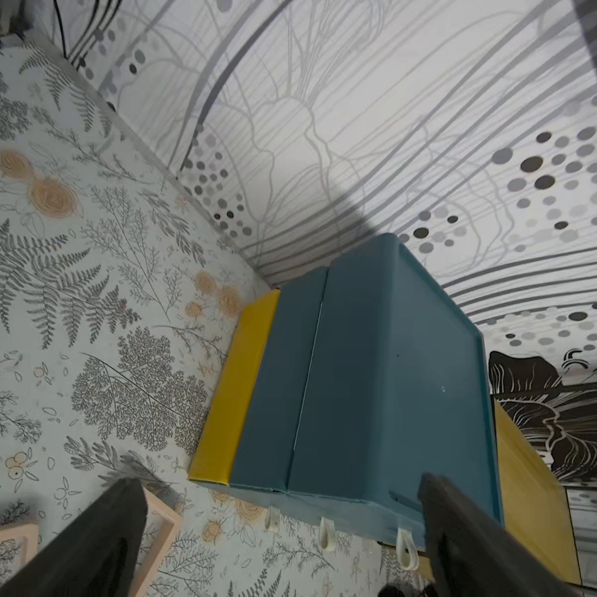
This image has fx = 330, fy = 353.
Left or right: which way must the jaws travel to line up with the yellow slab @ (211, 467)?
left
find the forward offset of the yellow slab @ (211, 467) from the fingertips along the approach axis
Roughly is fine.
about 152 millimetres
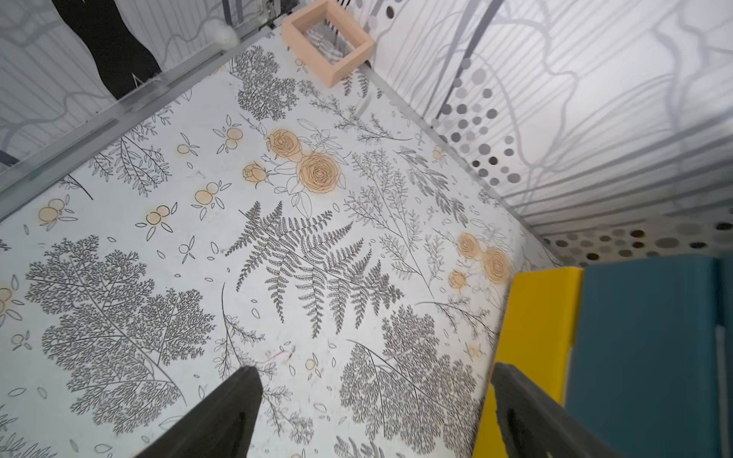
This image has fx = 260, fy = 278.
Left or right: which way must the jaws travel to line up with the yellow slab?
right
find the forward offset of the yellow slab from the fingertips along the approach axis
Roughly is fine.
about 118 millimetres
